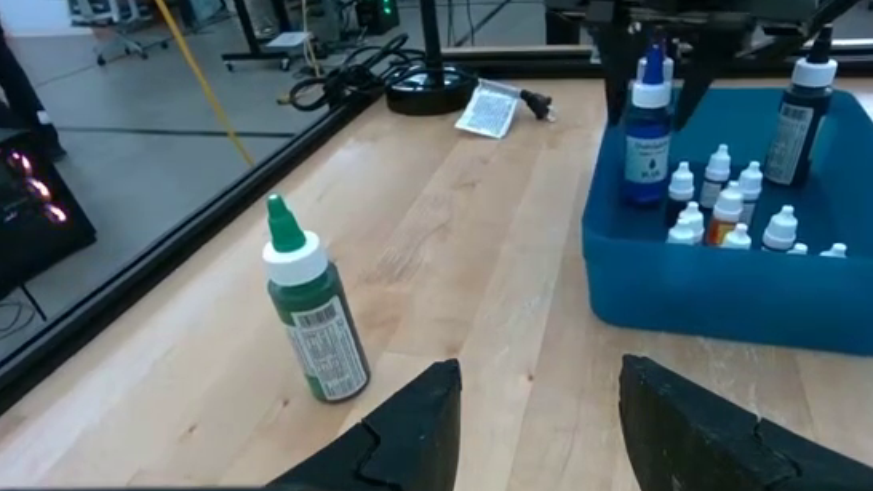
Query: Report the distance the green bottle at pixel (x=315, y=314) lies ahead of the fingertips along the gripper's heading.
Result: about 13.8cm
Query: Tell me whether the green bottle at pixel (x=315, y=314) sits left of the fingers.
Result: yes
